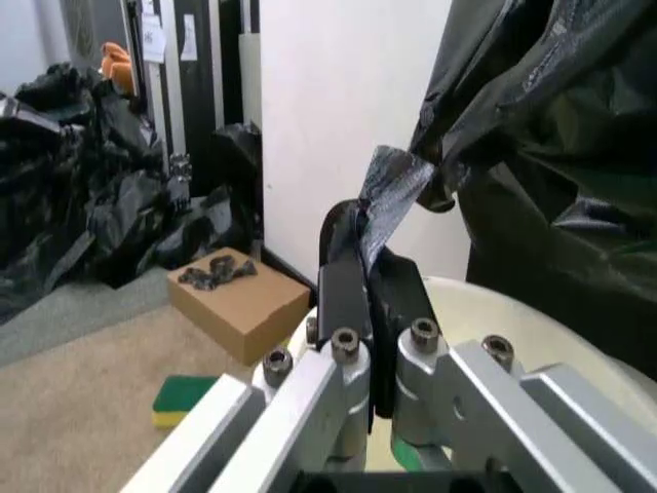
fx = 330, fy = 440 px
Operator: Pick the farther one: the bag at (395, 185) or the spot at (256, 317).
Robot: spot at (256, 317)
